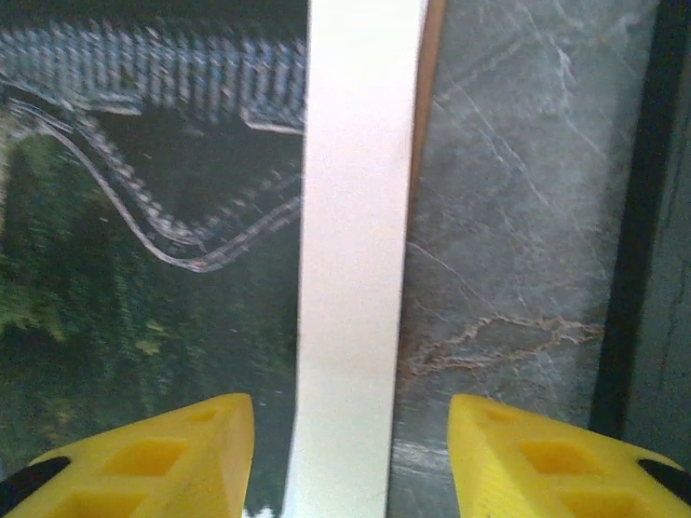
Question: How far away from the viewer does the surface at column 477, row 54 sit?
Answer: Approx. 3.6 inches.

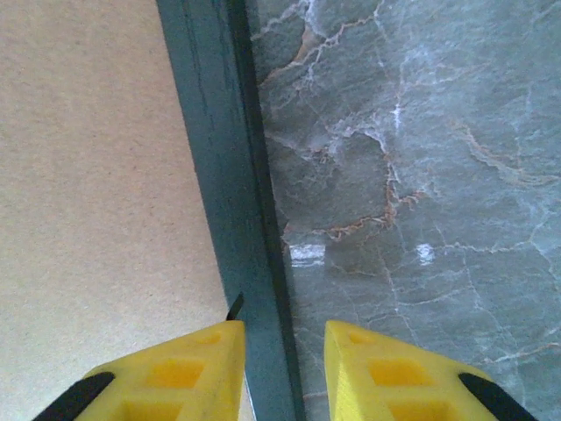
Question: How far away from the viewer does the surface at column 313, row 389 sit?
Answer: Approx. 5.0 inches.

